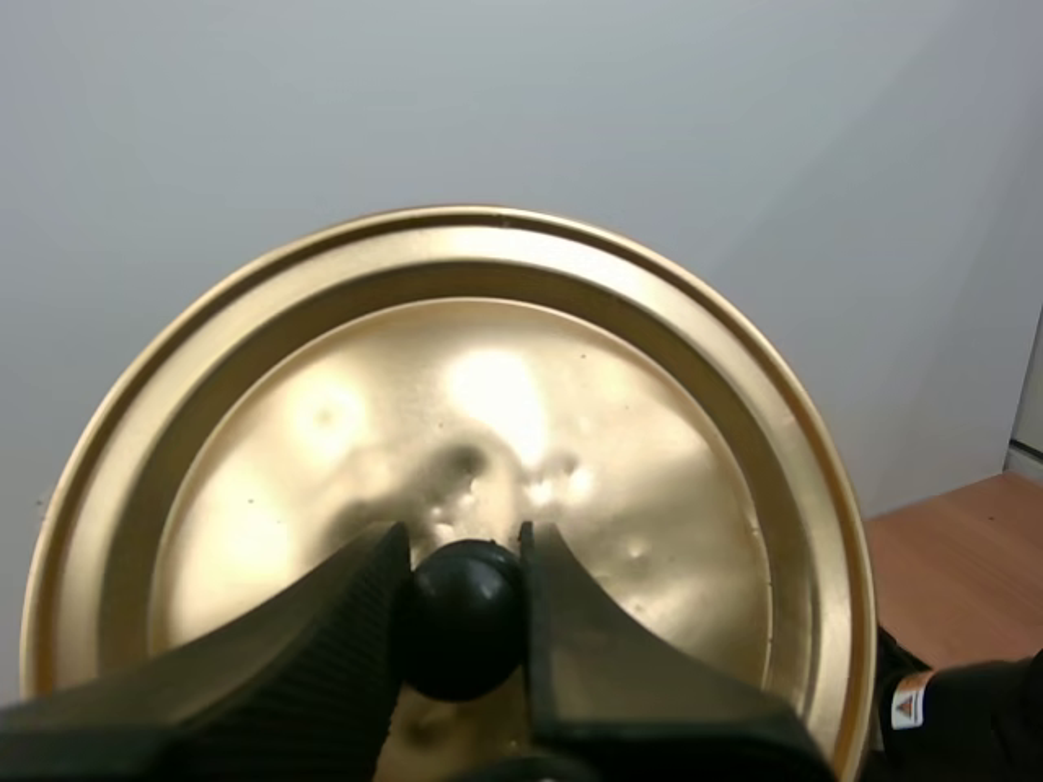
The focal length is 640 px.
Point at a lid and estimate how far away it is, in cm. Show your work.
Pixel: (453, 373)
Opposite edges: (85, 433), (856, 512)
Apparent span = sqrt((856 - 85)^2 + (512 - 433)^2) = 775 px
True span: about 17.0 cm
Depth = focal length * true span / apparent span = 640 * 17.0 / 775 = 14.0 cm
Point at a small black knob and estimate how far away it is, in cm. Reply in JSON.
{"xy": [458, 642], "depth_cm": 11.2}
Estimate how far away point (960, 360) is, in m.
0.659
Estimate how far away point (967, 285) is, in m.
0.621
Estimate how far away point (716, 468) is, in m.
0.152
